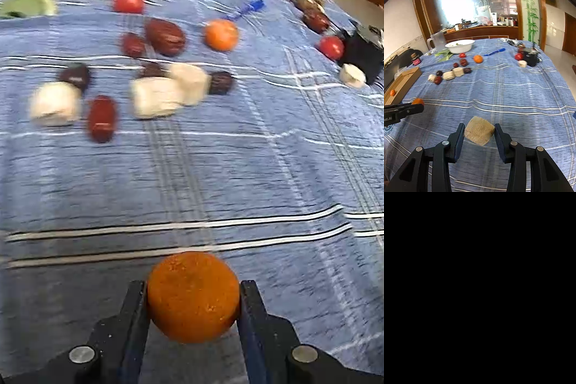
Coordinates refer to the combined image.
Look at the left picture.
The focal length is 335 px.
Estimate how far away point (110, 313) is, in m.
0.148
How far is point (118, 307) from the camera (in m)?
0.150
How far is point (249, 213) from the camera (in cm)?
20.0
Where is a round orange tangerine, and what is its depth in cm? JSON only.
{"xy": [193, 296], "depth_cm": 10.5}
